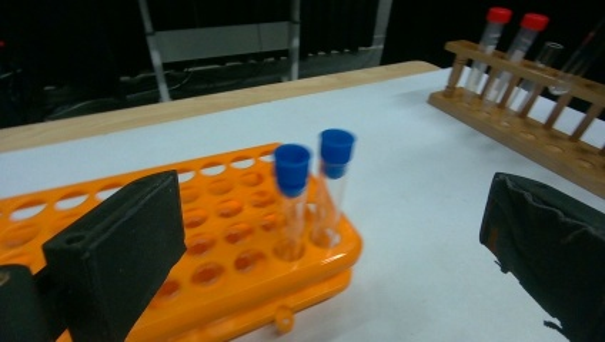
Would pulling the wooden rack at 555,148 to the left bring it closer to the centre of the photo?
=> Yes
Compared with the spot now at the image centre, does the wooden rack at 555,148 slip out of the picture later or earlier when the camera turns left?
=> Earlier
